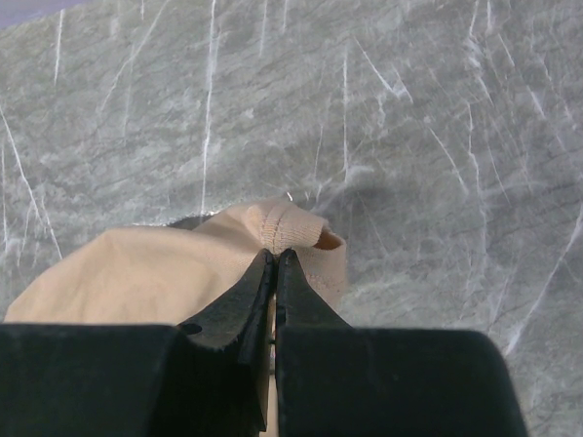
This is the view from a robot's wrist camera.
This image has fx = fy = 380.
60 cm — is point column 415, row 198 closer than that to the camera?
yes
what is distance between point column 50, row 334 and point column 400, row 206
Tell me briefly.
Around 28.5 cm, point to point.
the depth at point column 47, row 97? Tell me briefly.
Roughly 34.4 cm.
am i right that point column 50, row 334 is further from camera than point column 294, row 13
no
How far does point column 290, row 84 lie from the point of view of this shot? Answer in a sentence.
It's about 30.7 cm away.
